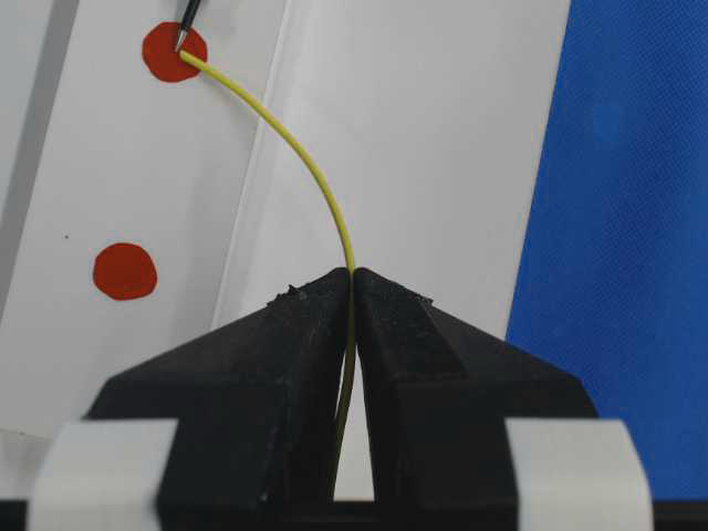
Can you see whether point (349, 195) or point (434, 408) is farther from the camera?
point (349, 195)
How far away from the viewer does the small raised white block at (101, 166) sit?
7 in
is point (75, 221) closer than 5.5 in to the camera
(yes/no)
no
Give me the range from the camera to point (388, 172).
8 in
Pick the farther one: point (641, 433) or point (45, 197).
point (641, 433)
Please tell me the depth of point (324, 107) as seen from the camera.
8 in
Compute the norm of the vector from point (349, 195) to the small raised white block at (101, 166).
3 in
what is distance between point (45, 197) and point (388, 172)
4 in
